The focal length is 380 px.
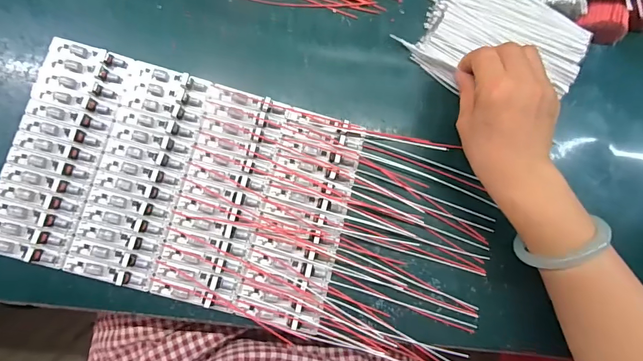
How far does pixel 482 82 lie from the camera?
31.2 cm

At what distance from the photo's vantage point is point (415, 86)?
1.265 ft

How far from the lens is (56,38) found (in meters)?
0.323

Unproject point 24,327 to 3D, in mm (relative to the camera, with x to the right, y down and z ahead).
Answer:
(-800, 395, 988)

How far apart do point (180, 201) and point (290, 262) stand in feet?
0.371

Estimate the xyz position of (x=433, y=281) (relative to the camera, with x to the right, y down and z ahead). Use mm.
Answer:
(102, 93, 369)

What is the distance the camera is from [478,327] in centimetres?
37.3

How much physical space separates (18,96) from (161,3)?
0.501 feet

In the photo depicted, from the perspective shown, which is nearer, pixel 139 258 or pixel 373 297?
pixel 139 258

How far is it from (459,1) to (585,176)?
0.214 metres

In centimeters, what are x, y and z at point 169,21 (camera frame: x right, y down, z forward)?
(-14.3, -14.9, 34.1)

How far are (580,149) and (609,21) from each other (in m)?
0.127

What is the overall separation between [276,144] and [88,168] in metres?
0.168

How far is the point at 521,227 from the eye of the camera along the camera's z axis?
33.5 cm

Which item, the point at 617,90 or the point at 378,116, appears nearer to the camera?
the point at 378,116

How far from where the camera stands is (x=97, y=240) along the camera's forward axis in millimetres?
320

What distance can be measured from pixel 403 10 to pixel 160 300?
14.12 inches

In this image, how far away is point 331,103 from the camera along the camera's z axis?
369 millimetres

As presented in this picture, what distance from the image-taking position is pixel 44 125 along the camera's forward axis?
316 millimetres

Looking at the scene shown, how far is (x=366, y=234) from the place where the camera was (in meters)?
0.363

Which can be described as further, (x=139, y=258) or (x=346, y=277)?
(x=346, y=277)
